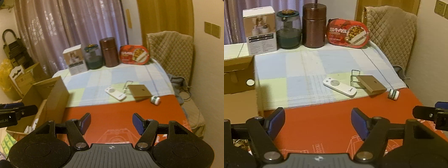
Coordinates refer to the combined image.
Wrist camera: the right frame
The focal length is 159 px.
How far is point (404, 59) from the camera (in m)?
0.988
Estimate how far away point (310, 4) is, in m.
0.683
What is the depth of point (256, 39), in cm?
62.1
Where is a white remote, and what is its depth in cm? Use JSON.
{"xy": [340, 86], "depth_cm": 51.6}
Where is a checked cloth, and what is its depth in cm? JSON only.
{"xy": [301, 68], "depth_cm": 60.4}
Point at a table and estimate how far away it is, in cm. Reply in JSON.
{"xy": [322, 117], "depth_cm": 43.0}
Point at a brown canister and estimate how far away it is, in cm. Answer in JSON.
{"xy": [314, 25], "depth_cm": 68.0}
